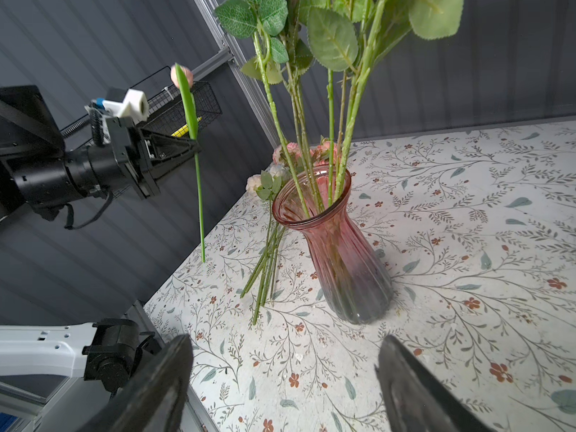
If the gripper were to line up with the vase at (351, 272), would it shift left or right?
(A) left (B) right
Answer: B
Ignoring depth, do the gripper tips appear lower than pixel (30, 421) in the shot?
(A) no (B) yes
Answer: A
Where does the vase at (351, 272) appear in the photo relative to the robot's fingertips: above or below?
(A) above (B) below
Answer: A
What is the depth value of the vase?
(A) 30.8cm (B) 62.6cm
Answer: A
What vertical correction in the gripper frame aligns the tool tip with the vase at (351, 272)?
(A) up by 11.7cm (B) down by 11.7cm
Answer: B
